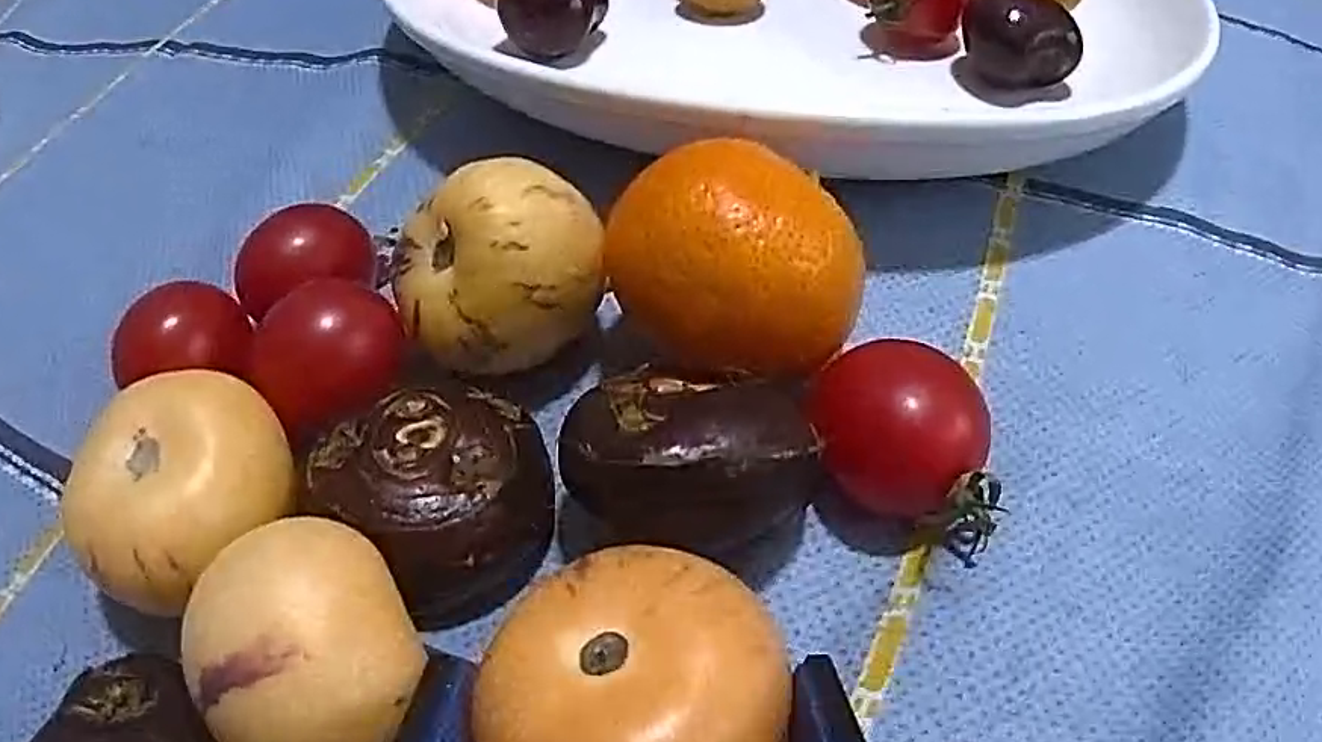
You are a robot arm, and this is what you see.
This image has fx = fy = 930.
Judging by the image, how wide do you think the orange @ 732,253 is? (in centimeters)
Roughly 4.6 centimeters.
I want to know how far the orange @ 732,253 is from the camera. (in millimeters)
Roughly 149 millimeters.
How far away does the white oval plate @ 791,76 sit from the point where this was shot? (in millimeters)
Roughly 241 millimeters.
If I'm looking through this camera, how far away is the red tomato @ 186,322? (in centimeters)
Roughly 16.6 centimeters.
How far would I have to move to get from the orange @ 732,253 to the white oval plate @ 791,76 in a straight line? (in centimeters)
Roughly 12.0 centimeters.
